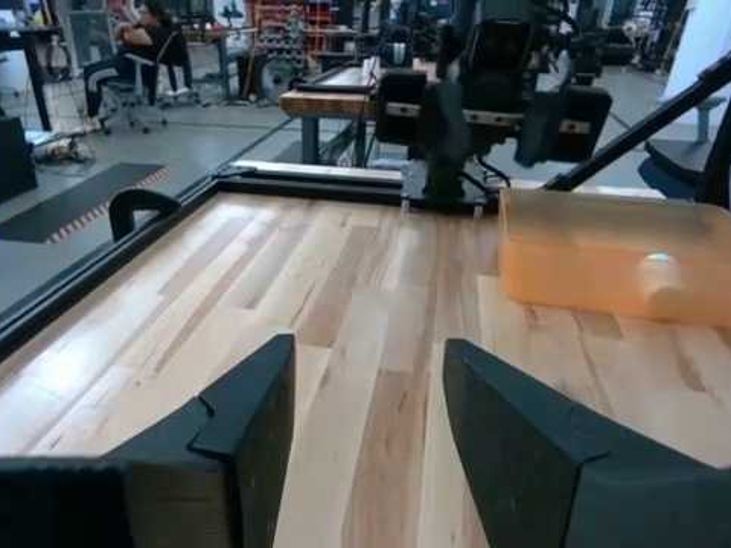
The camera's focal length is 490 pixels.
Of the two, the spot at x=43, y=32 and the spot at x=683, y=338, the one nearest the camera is the spot at x=683, y=338.
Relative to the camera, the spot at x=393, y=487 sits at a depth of 32 cm.
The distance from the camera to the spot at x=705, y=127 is 224 cm.
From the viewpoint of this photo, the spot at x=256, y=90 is 510 cm away.
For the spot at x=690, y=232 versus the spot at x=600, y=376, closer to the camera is the spot at x=600, y=376.
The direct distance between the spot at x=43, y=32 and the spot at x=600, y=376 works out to 446 cm.
